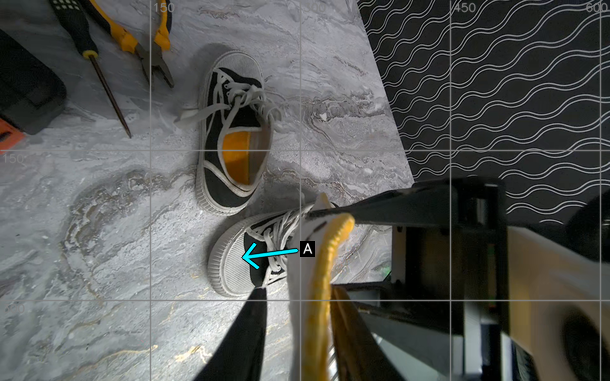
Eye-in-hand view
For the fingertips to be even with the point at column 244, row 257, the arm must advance 6 in.
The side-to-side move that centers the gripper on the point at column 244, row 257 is 3 in to the left.
